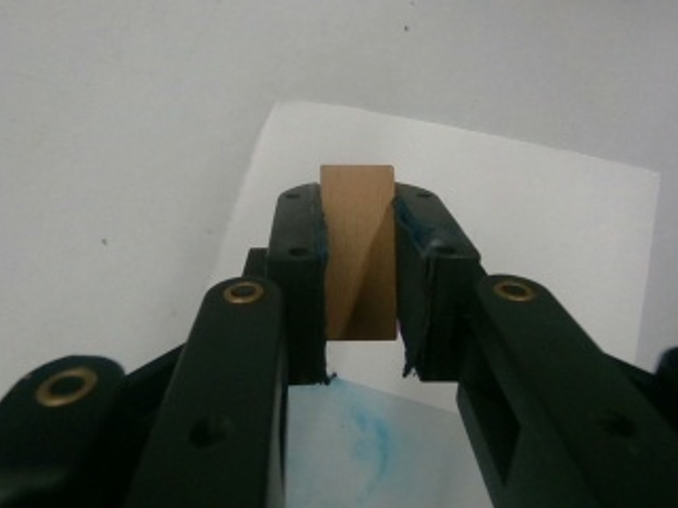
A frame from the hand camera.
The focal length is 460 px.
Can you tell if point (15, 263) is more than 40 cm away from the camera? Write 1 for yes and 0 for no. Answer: 0
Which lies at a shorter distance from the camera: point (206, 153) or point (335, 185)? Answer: point (335, 185)
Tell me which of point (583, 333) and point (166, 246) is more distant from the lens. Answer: point (166, 246)
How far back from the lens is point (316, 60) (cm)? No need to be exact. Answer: about 19 cm
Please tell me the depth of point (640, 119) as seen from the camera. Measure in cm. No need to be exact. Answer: about 17 cm
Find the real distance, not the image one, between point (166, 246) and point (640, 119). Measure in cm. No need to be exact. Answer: about 19 cm
